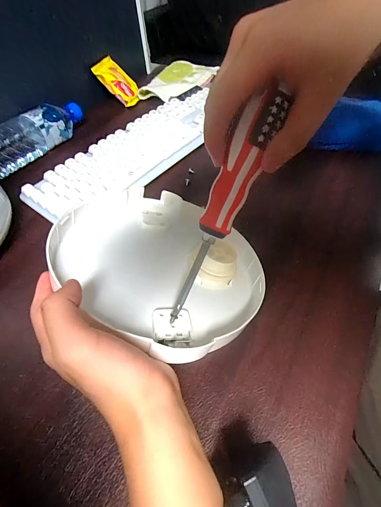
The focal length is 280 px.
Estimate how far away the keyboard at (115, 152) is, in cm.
46.5
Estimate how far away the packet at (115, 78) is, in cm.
58.5
